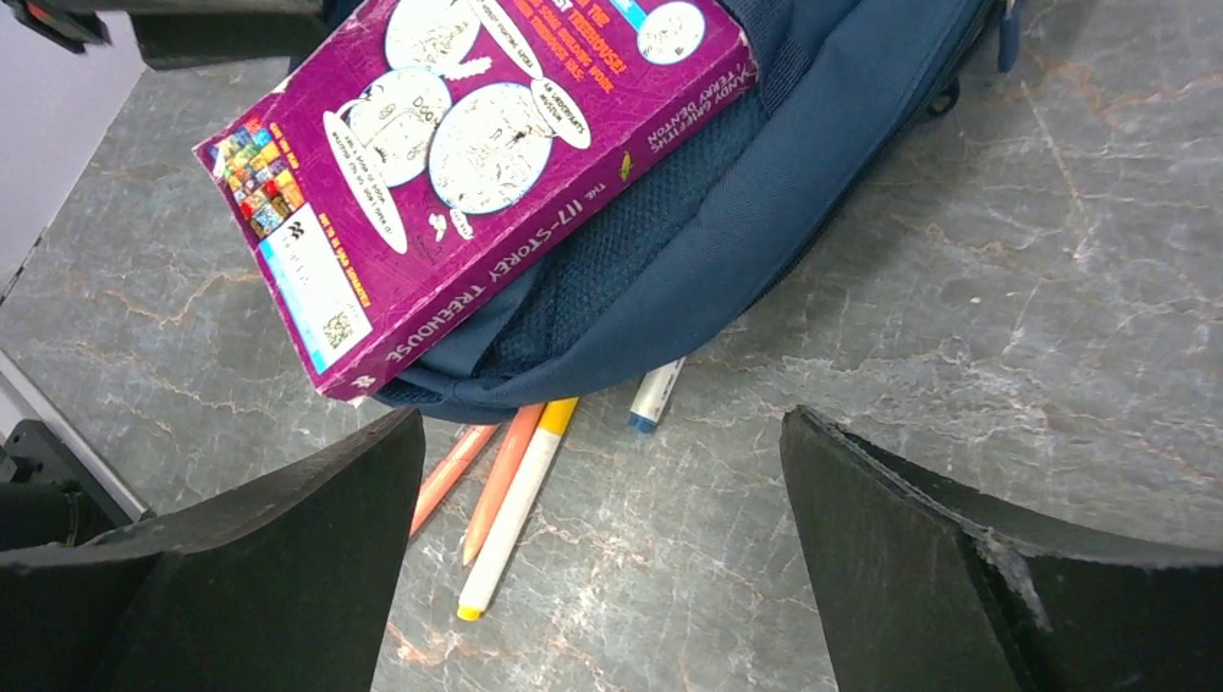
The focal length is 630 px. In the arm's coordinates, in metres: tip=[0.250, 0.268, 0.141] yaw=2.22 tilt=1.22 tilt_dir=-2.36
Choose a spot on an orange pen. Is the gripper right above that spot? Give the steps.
Orange pen: at (502, 475)
Spot straight below the gripper: (711, 474)
Error right in the image: about -0.098 m
Error up in the image: about 0.003 m
Image right, in the arm's axes = (cos(yaw), sin(yaw)) = (cos(2.22), sin(2.22)) = (-0.605, 0.797)
Image up, in the arm's axes = (-sin(yaw), cos(yaw)) = (-0.797, -0.605)
Move = error right * image right + error up * image up = -0.098 * (-0.605, 0.797) + 0.003 * (-0.797, -0.605) = (0.057, -0.080) m
New position = tip + move = (0.250, 0.268) + (0.057, -0.080) = (0.307, 0.188) m
Distance to move = sqrt(0.057^2 + (-0.080)^2) = 0.098 m
Lined up (within 0.02 m)? 0.098 >= 0.02, so no
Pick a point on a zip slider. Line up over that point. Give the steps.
Zip slider: at (1017, 28)
Spot straight below the gripper: (711, 474)
Error right in the image: about 0.137 m
Error up in the image: about 0.164 m
Image right, in the arm's axes = (cos(yaw), sin(yaw)) = (cos(2.22), sin(2.22)) = (-0.605, 0.797)
Image up, in the arm's axes = (-sin(yaw), cos(yaw)) = (-0.797, -0.605)
Move = error right * image right + error up * image up = 0.137 * (-0.605, 0.797) + 0.164 * (-0.797, -0.605) = (-0.214, 0.010) m
New position = tip + move = (0.250, 0.268) + (-0.214, 0.010) = (0.036, 0.278) m
Distance to move = sqrt((-0.214)^2 + 0.010^2) = 0.214 m
Already lined up (within 0.02 m)? 0.214 >= 0.02, so no
